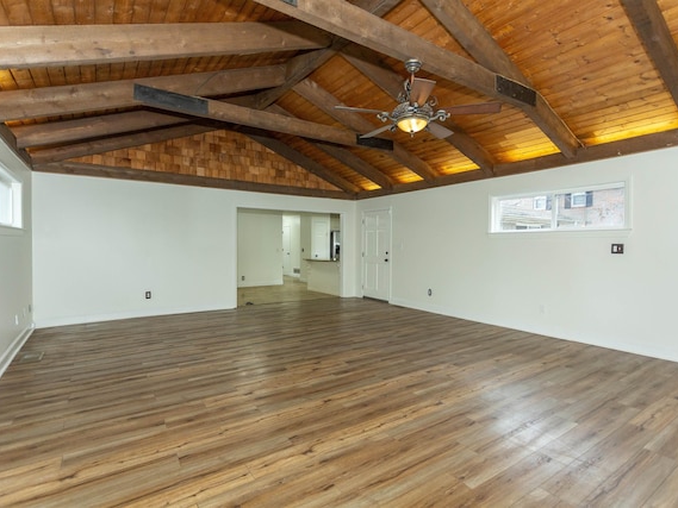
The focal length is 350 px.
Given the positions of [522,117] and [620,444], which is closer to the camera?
[620,444]

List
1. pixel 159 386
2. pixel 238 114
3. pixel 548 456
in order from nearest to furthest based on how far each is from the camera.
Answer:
pixel 548 456 < pixel 159 386 < pixel 238 114

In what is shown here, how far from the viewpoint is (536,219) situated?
5297 mm

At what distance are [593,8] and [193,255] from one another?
21.5ft

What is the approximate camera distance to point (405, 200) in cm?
736

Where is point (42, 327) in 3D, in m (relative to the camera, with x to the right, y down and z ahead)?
(-4.44, 1.11, 5.46)

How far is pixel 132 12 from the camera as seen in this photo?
305cm

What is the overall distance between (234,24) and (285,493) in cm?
392

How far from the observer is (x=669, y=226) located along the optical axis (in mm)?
3908

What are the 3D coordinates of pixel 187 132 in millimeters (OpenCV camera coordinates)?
(-2735, -2205, 6508)

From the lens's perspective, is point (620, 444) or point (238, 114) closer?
point (620, 444)

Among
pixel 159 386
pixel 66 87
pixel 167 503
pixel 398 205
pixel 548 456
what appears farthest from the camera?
pixel 398 205

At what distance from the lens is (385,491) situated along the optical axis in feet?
6.05

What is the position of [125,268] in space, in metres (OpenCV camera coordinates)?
(-3.63, 0.24, 6.16)

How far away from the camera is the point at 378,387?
3.19 metres

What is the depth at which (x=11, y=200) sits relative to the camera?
186 inches

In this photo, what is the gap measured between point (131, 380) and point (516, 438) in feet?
10.9

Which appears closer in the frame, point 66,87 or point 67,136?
point 66,87

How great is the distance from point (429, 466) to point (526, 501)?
51 centimetres

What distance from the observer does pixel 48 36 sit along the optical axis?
2.84m

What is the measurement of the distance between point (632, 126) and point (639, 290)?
1.97m

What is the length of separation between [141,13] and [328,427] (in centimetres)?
372

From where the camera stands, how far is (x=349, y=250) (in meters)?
8.68
